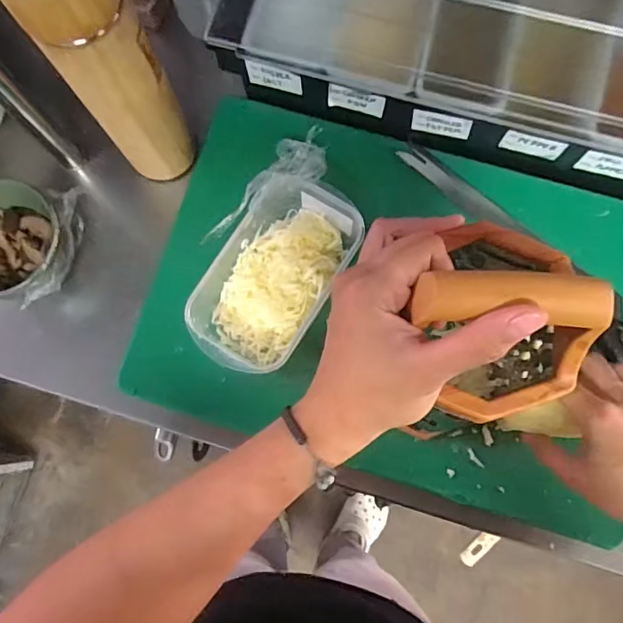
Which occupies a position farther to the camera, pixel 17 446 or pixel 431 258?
pixel 17 446

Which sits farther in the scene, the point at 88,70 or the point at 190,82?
the point at 190,82

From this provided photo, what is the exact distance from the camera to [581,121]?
0.405 meters

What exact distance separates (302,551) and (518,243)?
114.6cm

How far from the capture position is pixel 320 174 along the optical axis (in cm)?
45.1

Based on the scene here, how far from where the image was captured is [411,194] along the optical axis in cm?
46.1

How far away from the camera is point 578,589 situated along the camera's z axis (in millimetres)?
1195

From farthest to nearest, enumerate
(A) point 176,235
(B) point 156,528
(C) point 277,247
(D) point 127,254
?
(D) point 127,254
(A) point 176,235
(C) point 277,247
(B) point 156,528

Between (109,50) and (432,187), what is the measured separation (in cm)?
28.3

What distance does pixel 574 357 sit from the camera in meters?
0.251

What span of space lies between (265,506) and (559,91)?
0.436 m

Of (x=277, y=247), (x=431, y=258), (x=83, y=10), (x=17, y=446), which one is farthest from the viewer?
(x=17, y=446)

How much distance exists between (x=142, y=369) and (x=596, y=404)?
36.1cm

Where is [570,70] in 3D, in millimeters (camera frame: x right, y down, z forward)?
(227, -210, 442)

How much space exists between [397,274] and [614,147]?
28.4 cm

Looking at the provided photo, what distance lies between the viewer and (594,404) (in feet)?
1.126

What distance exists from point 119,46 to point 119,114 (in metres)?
0.072

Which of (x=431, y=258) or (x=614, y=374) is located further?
(x=614, y=374)

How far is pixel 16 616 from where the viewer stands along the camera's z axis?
0.243m

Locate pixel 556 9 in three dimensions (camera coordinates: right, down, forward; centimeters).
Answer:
(20.6, -25.4, 42.7)

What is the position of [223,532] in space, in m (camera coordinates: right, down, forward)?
(-0.045, 0.113, 0.247)

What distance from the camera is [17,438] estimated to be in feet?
4.752

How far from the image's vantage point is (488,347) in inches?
8.44
